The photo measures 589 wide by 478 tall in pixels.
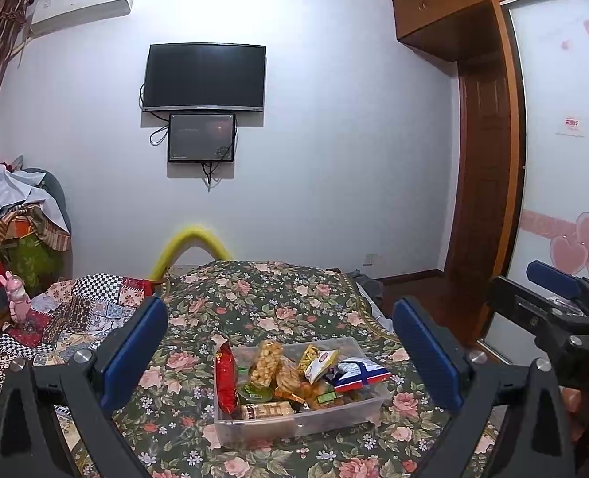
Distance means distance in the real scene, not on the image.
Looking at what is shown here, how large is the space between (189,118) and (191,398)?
1.427 metres

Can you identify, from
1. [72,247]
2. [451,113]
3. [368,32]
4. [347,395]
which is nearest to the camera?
[347,395]

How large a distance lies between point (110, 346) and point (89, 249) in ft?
6.111

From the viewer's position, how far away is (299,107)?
1.590 meters

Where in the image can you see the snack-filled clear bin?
(363, 410)

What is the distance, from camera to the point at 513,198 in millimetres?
996

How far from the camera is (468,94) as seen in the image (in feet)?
5.758

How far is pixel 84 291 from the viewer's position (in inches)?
34.29

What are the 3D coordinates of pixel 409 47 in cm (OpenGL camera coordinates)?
(97.5, 154.5, -167.3)

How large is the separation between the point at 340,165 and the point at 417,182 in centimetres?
73.1

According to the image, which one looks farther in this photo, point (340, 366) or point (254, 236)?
point (254, 236)

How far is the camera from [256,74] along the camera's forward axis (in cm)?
138.7

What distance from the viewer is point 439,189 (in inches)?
83.79

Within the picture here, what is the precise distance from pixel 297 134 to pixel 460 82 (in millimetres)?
1651

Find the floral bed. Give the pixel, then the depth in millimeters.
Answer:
(262,293), 840 millimeters

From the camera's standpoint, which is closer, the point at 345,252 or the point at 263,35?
the point at 263,35

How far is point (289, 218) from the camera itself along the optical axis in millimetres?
1790

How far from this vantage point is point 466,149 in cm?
190.7

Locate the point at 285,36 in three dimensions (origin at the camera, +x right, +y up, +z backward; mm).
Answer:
(-42, 1313, -1414)
